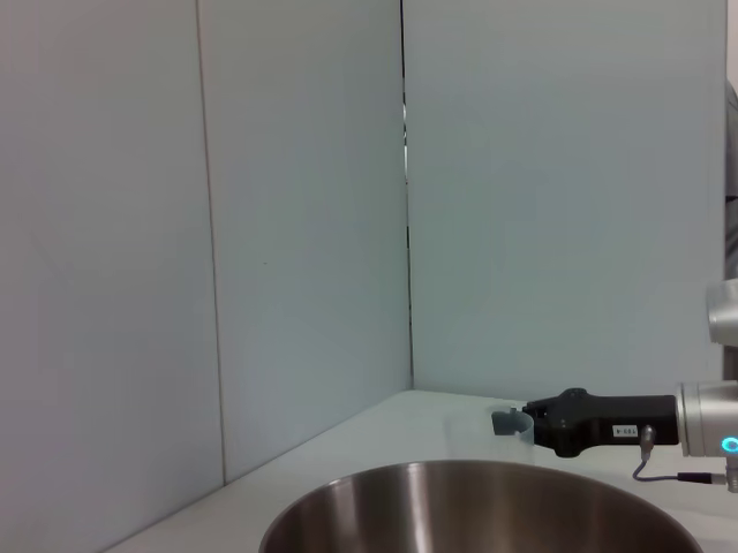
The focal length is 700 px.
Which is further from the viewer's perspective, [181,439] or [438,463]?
[181,439]

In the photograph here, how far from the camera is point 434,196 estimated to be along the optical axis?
962mm

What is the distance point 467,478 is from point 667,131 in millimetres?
538

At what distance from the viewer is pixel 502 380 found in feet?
3.093

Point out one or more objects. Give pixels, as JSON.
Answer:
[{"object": "grain cup", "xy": [505, 423]}]

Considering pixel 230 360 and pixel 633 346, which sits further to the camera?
pixel 633 346

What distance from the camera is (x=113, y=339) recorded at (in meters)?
0.554

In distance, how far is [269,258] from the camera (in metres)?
0.719

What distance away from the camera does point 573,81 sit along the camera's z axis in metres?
0.851

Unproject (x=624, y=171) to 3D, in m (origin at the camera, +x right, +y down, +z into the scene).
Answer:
(0.310, -0.128, 0.834)

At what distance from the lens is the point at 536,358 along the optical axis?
915 mm

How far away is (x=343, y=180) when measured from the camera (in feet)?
2.744

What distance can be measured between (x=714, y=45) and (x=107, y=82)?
0.632 metres

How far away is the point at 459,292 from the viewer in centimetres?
95.9

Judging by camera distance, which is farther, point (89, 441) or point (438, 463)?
point (89, 441)

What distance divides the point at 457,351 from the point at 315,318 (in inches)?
10.27

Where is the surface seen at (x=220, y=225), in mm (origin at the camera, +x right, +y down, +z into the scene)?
(-131, -50, 655)

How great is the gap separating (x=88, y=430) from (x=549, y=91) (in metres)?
0.648
